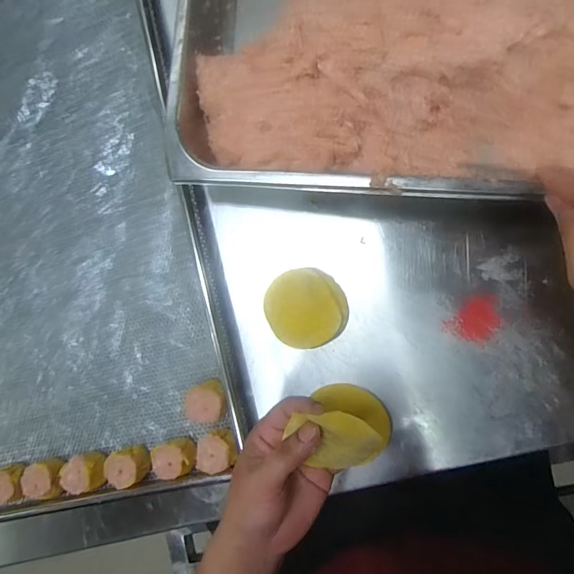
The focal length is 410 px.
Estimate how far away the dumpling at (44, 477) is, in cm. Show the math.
Opposite edges: (20, 480), (59, 479)
True size ≈ 4.2 cm
Apparent size = √((59 − 20)² + (480 − 479)²) = 39 px
Distance = focal length × true size ÷ apparent size = 410 × 4.2 ÷ 39 = 44.2 cm
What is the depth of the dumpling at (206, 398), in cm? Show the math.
Opposite edges: (208, 379), (207, 424)
True size ≈ 4.5 cm
Apparent size = √((208 − 207)² + (424 − 379)²) = 45 px
Distance = focal length × true size ÷ apparent size = 410 × 4.5 ÷ 45 = 41.0 cm
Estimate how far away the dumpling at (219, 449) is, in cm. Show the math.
Opposite edges: (216, 429), (216, 474)
True size ≈ 4.4 cm
Apparent size = 474 − 429 = 45 px
Distance = focal length × true size ÷ apparent size = 410 × 4.4 ÷ 45 = 40.1 cm
